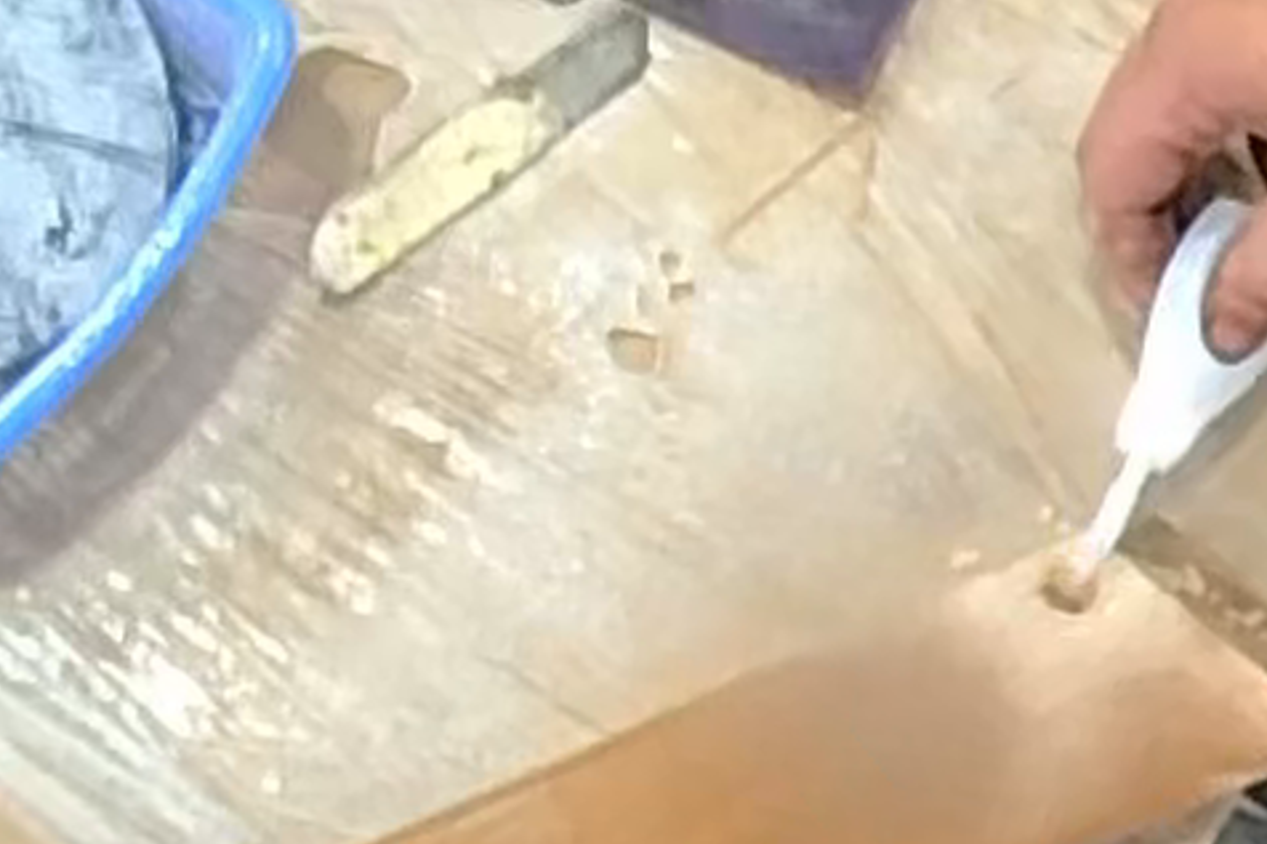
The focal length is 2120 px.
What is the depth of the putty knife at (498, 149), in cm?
51.4
